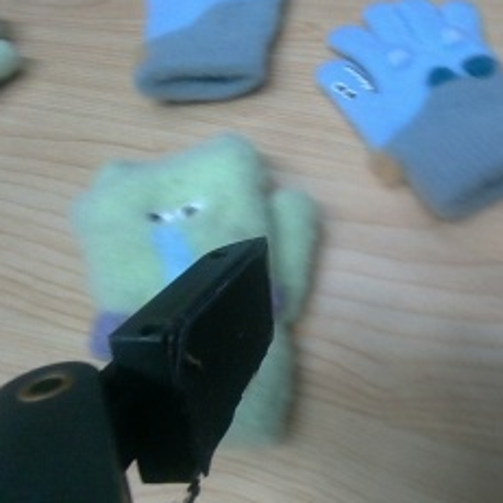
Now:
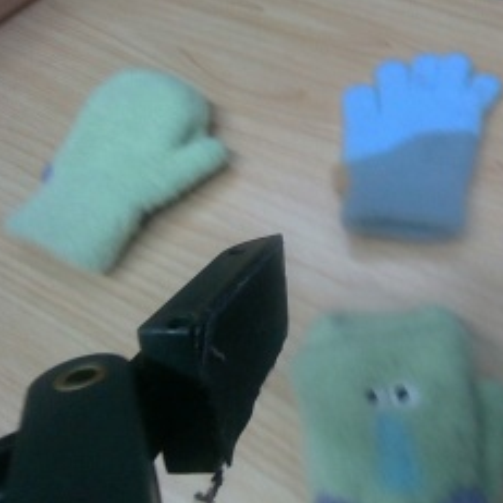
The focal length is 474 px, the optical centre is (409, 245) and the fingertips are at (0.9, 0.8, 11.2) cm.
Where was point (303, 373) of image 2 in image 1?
[81, 212]
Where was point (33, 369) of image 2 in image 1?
out of view
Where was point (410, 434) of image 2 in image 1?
[193, 237]
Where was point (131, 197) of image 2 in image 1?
out of view
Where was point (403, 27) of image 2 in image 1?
out of view
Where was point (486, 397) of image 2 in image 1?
[280, 206]
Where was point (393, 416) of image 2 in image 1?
[176, 227]
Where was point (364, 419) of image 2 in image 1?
[146, 234]
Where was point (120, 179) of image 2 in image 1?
out of view
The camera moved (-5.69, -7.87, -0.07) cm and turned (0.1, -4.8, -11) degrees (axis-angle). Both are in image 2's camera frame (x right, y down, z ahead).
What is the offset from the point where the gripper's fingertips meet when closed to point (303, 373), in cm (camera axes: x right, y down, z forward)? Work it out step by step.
Same point in image 1: (81, 212)
Lens distortion: small
Corrected for the turn = (81, 212) rotated by (-0.1, 4.8, 11) degrees = (148, 159)
Disparity in y = 159 - 373 = -214 px
Pixels from centre = 159 - 245 = -86 px
Depth = (focal length × move down - pixels from centre × move ahead) / disparity = (474 × (-7.87) - (-86) × (-0.07)) / (-214) = (-3730.38 - 6.02) / (-214) = -3736.4 / (-214) = 17.5 cm
Right of the camera = (x - centre x) × depth / focal length = (303 - 409) × 17.5 / 474 = -3.9 cm
Down from the camera = (y - centre y) × depth / focal length = (373 - 245) × 17.5 / 474 = 4.7 cm
From the fingertips = (right, down, depth) - fingertips = (-3.9, 4.7, 17.5) - (0.9, 0.8, 11.2) = (-4.8, 3.9, 6.3) cm
Between the fingers? no
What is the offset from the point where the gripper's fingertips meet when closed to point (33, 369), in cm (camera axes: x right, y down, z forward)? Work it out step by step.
Same point in image 1: out of view, so can't triangulate
Depth ≈ 20.1 cm
Right of the camera ≈ -16.1 cm
Down from the camera ≈ 5.3 cm
From the fingertips = (right, down, depth) - fingertips = (-16.1, 5.3, 20.1) - (0.9, 0.8, 11.2) = (-17.0, 4.5, 8.9) cm
Between the fingers? no
